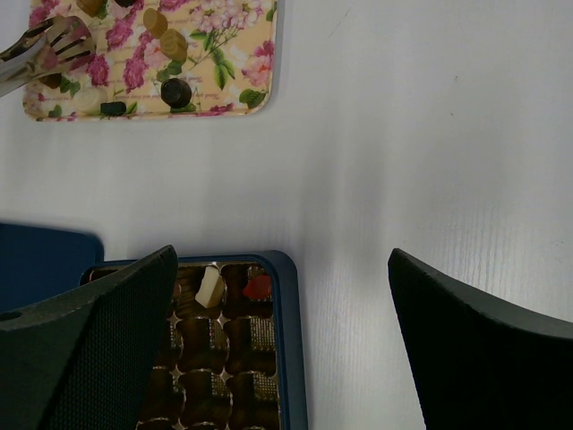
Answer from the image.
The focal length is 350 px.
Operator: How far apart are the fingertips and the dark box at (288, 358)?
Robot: approximately 142 millimetres
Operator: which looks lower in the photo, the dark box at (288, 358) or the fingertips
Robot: the dark box at (288, 358)
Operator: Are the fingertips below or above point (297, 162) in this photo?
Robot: below
